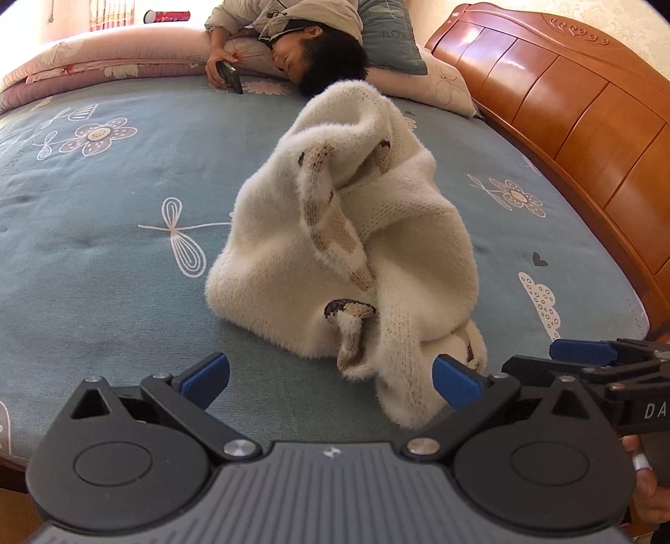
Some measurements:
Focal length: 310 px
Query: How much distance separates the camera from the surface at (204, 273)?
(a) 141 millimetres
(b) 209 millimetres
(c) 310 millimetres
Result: c
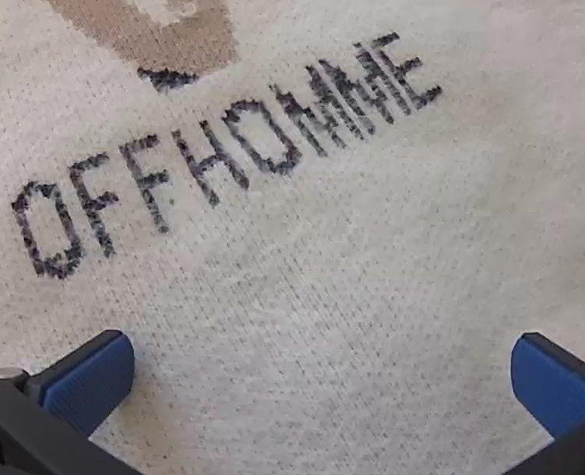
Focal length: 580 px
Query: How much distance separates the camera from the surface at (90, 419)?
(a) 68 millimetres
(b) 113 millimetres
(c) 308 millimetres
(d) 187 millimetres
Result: b
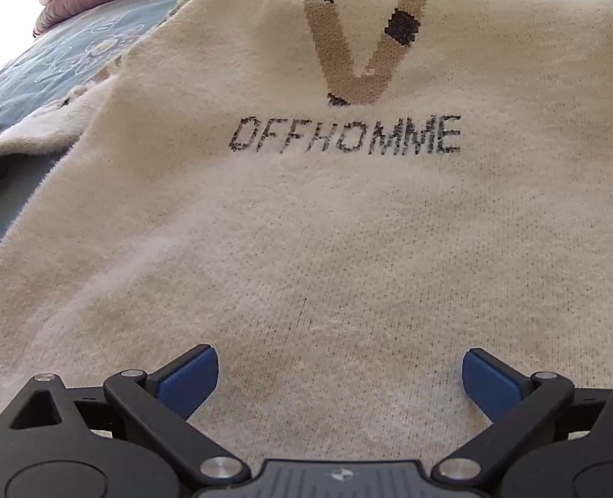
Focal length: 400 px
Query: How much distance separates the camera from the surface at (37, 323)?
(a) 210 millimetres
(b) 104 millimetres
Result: a
